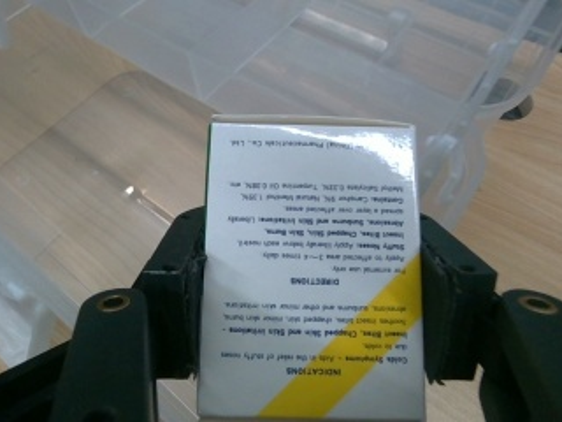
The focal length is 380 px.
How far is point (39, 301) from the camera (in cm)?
16.0
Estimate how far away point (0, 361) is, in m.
0.240
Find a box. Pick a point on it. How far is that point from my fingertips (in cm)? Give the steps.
Where the fingertips would meet: pixel (296, 233), depth: about 11.2 cm
Box: pixel (311, 354), depth: about 7.9 cm
Forward = object depth - fingertip depth = 7.9 - 11.2 = -3.3 cm
Right of the fingertips: about 0.1 cm
Down from the fingertips: about 2.3 cm
Distance = sqrt(forward^2 + right^2 + down^2) = sqrt((-3.3)^2 + 0.1^2 + 2.3^2) = 4.0 cm
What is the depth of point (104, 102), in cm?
34.5
